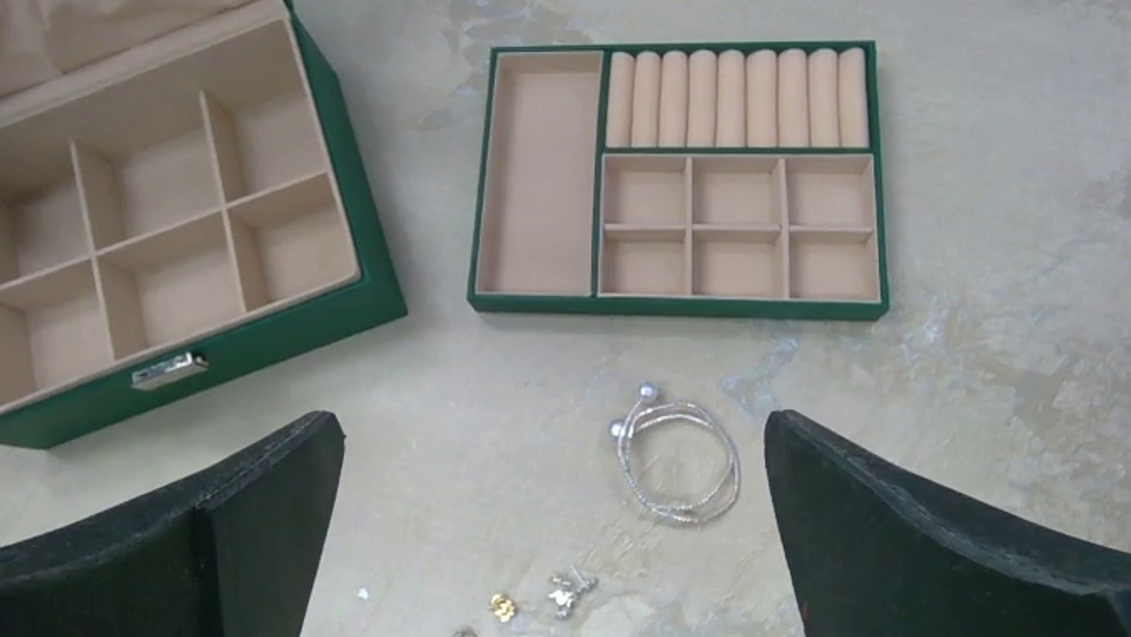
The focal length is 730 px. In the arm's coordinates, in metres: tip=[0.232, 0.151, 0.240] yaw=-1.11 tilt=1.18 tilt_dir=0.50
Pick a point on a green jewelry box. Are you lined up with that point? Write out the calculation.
Green jewelry box: pixel (679, 196)
Where the gripper would land, going straight down: (607, 505)
Error right in the image: about 0.045 m
Error up in the image: about 0.167 m
Image right, in the arm's axes = (cos(yaw), sin(yaw)) = (cos(-1.11), sin(-1.11)) = (0.445, -0.896)
Image up, in the arm's axes = (-sin(yaw), cos(yaw)) = (0.896, 0.445)
Move = error right * image right + error up * image up = 0.045 * (0.445, -0.896) + 0.167 * (0.896, 0.445) = (0.170, 0.034) m
Target = tip + move = (0.232, 0.151) + (0.170, 0.034) = (0.402, 0.185) m
Distance to move = sqrt(0.170^2 + 0.034^2) = 0.173 m
Lined up (within 0.02 m)? 0.173 >= 0.02, so no
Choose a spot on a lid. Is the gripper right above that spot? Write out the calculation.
Lid: pixel (5, 12)
Where the gripper would land, going straight down: (607, 505)
Error right in the image: about -0.295 m
Error up in the image: about 0.241 m
Image right, in the arm's axes = (cos(yaw), sin(yaw)) = (cos(-1.11), sin(-1.11)) = (0.445, -0.896)
Image up, in the arm's axes = (-sin(yaw), cos(yaw)) = (0.896, 0.445)
Move = error right * image right + error up * image up = -0.295 * (0.445, -0.896) + 0.241 * (0.896, 0.445) = (0.085, 0.372) m
Target = tip + move = (0.232, 0.151) + (0.085, 0.372) = (0.317, 0.523) m
Distance to move = sqrt(0.085^2 + 0.372^2) = 0.382 m
Lined up (within 0.02 m)? 0.382 >= 0.02, so no
